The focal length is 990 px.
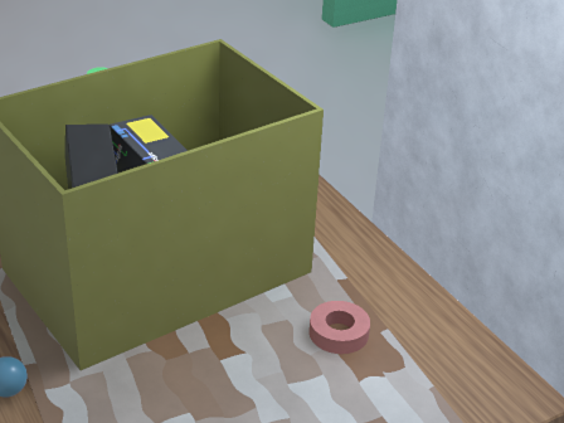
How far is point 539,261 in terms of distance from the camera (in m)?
1.43

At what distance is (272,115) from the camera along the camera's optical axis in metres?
1.13

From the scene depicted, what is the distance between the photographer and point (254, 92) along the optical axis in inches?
44.98

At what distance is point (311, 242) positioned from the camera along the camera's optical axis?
114.6 cm

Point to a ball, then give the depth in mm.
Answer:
[6, 377], 970 mm

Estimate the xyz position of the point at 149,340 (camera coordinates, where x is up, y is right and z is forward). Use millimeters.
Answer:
(-138, -142, 1064)

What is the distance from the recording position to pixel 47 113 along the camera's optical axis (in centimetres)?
108.0

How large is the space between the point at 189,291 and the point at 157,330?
0.177ft

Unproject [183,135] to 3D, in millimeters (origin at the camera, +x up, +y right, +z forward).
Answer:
(93, -121, 1211)

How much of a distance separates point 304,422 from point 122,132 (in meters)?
0.36

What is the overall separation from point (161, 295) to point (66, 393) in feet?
0.45

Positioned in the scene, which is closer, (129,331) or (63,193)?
(63,193)

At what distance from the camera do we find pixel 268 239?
109.9 centimetres

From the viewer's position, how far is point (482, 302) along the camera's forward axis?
1576 millimetres

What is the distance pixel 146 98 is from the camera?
1.15 m

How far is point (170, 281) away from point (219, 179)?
122 mm
